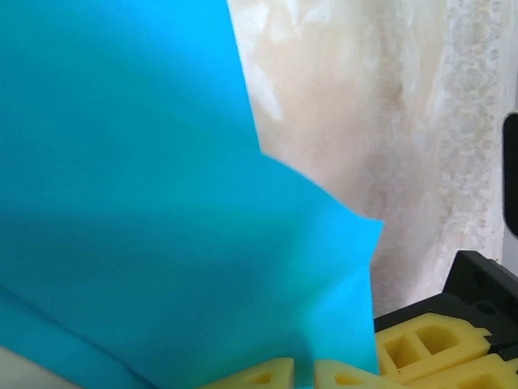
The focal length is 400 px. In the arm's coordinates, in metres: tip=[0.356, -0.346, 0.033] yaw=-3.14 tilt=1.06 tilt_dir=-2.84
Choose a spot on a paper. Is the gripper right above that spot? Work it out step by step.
Paper: pixel (135, 187)
Going straight down, the gripper lands at: (303, 377)
Gap right in the picture ≈ -0.034 m
Gap up in the picture ≈ 0.046 m
Picture right, in the arm's axes = (cos(yaw), sin(yaw)) = (cos(-3.14), sin(-3.14)) = (-1.000, -0.002)
Picture up, in the arm's axes = (-sin(yaw), cos(yaw)) = (0.002, -1.000)
Move = gap right × picture right + gap up × picture up = -0.034 × (-1.000, -0.002) + 0.046 × (0.002, -1.000) = (0.034, -0.046) m
New position = tip + move = (0.356, -0.346) + (0.034, -0.046) = (0.390, -0.392) m
Distance to move = √(0.034² + (-0.046)²) = 0.057 m
Lined up (within 0.02 m)? 0.057 ≥ 0.02, so no
